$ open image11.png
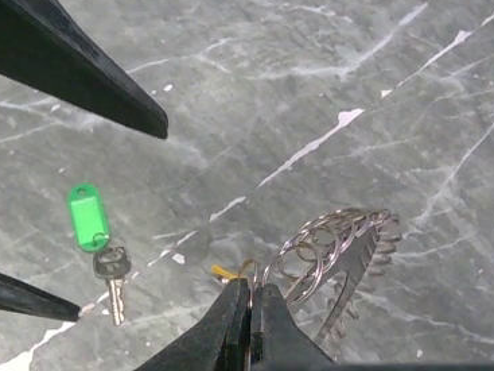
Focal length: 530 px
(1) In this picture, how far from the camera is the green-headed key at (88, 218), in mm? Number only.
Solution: 364
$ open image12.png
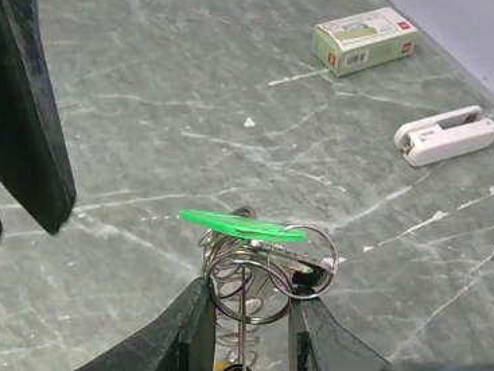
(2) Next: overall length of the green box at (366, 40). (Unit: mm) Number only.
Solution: 120
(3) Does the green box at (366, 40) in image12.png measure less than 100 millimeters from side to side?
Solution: Yes.
